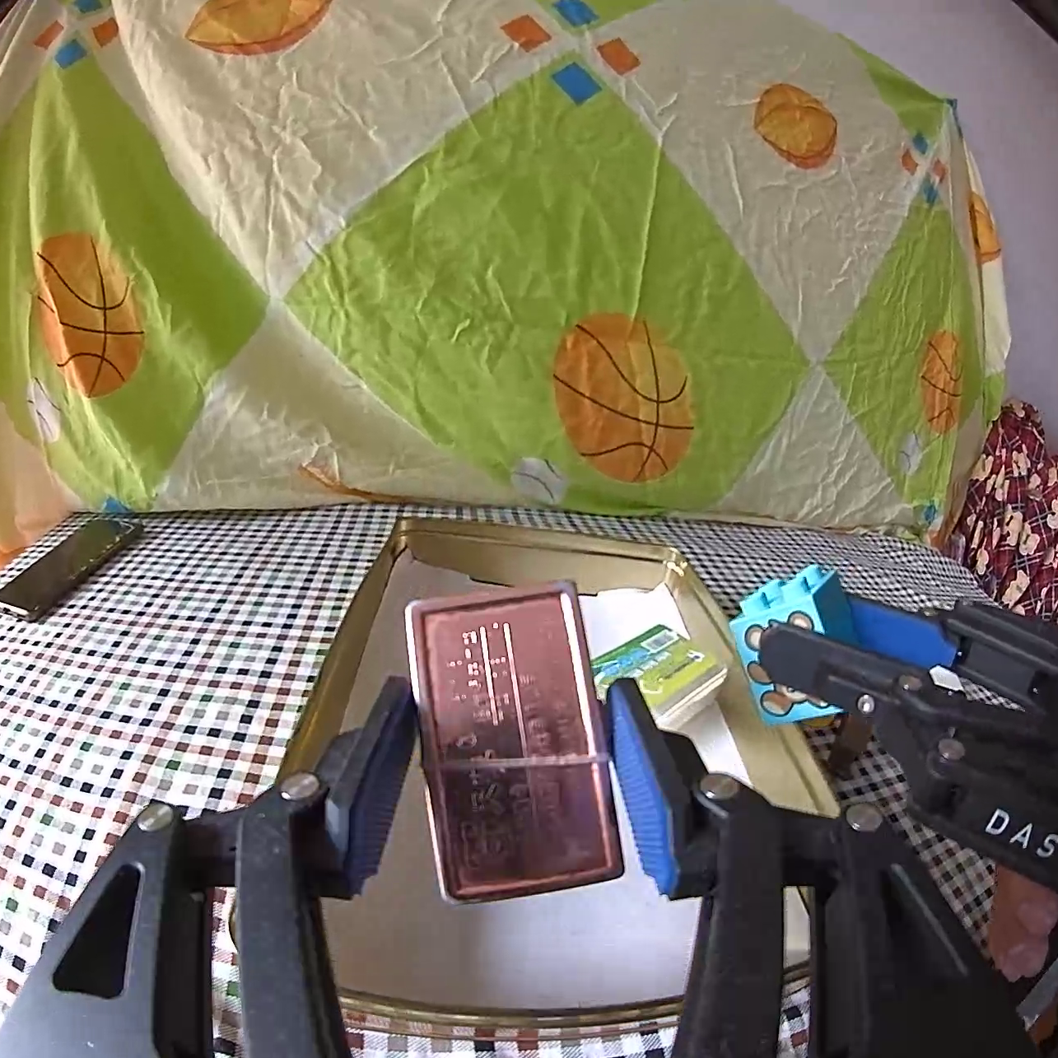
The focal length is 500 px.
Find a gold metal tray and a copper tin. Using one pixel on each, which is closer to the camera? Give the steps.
Gold metal tray: pixel (485, 552), depth ~ 33.9 cm
Copper tin: pixel (513, 738), depth ~ 10.6 cm
Compare the depths: 10.6 < 33.9
Answer: copper tin
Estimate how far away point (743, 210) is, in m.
0.37
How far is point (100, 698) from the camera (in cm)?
19.7
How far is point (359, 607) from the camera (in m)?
0.24
